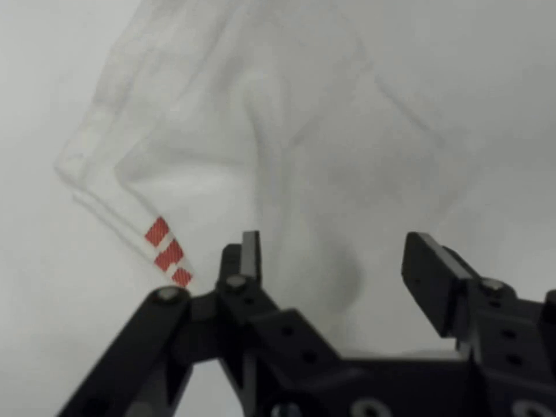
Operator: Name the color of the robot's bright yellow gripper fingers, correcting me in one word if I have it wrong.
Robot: Black
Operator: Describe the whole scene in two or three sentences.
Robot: A thin white cloth lies wrinkled and partly folded on a pale, plain surface. A row of small red patches marks one of its edges near the left side. Dark gripper fingers reach in from the bottom of the view, close to the fabric.
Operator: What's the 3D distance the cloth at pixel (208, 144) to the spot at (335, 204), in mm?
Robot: around 79 mm
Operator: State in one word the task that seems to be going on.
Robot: Folding
